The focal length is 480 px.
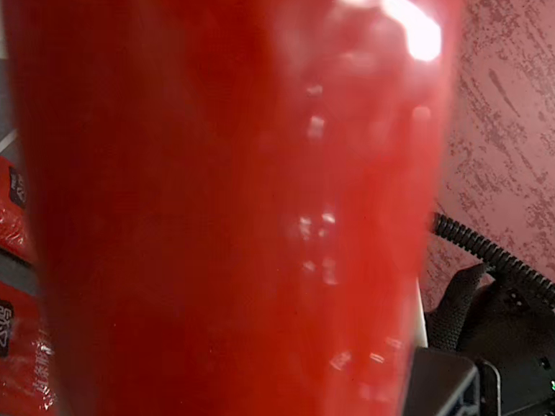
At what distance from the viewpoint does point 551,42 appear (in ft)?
1.97

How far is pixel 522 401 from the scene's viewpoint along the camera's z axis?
0.824ft

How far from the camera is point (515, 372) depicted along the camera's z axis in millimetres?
253

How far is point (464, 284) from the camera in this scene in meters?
0.28

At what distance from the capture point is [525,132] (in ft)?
2.06

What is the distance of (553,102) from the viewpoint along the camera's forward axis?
24.32 inches

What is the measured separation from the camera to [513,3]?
589 millimetres

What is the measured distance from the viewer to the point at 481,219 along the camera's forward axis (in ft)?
2.17

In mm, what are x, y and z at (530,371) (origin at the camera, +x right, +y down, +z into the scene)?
(117, 70, 251)

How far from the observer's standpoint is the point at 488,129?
63.1 cm

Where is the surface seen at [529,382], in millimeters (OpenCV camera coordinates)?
(116, 75, 251)
